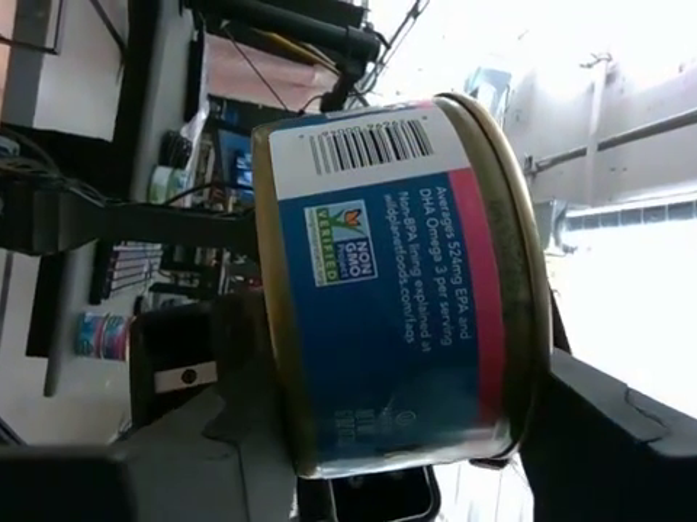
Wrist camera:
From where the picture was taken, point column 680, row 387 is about 1.94 m away.
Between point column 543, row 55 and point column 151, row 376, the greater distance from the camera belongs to point column 543, row 55.
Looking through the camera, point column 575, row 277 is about 2.67 m away.
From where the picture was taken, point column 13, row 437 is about 0.49 m away.
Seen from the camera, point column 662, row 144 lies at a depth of 2.35 m.
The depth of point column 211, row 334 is 0.20 m.
